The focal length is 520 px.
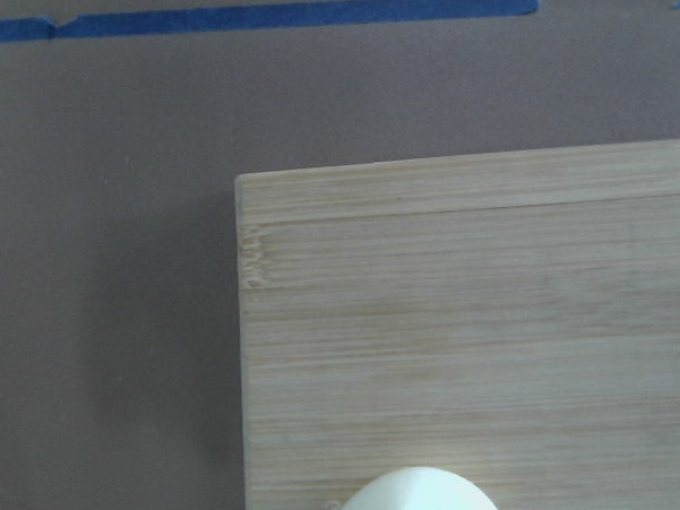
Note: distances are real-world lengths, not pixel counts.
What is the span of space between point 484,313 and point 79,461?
0.161 meters

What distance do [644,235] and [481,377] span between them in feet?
0.241

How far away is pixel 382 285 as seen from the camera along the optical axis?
180 mm

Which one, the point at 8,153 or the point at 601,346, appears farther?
the point at 8,153

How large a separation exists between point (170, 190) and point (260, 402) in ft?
0.295

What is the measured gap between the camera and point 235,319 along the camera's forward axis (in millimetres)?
199

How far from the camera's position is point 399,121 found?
0.204 meters

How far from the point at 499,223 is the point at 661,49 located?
0.099m

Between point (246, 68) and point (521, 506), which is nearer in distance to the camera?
point (521, 506)

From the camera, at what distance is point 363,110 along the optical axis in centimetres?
20.5

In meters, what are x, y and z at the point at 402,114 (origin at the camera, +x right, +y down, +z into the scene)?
(0.024, -0.055, 0.204)

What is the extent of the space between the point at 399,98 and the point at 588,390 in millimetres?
126

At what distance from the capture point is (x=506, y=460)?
17.2cm

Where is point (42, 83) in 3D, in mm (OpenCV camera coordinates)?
(-122, -70, 215)

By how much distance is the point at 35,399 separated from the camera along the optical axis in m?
0.202

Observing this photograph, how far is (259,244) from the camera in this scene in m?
0.185

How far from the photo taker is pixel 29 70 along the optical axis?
216mm

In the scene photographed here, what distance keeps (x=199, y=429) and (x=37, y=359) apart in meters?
0.070

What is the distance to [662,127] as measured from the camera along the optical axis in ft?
0.645

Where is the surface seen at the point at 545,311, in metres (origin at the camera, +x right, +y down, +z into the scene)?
(0.069, 0.019, 0.176)
